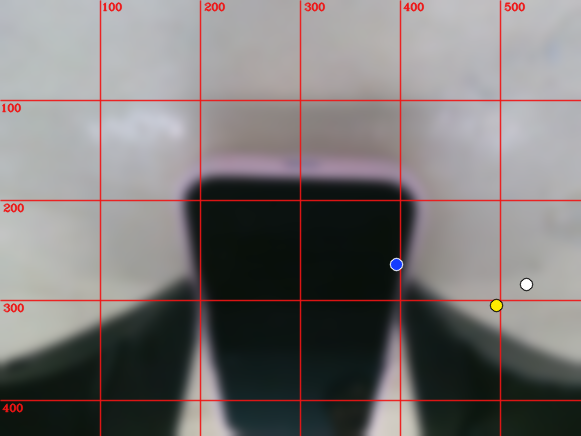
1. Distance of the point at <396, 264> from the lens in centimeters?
12.5 cm
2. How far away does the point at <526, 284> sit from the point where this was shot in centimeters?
14.2 cm
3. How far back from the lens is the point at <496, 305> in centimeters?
14.9 cm
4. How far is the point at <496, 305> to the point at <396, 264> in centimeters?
5.7 cm
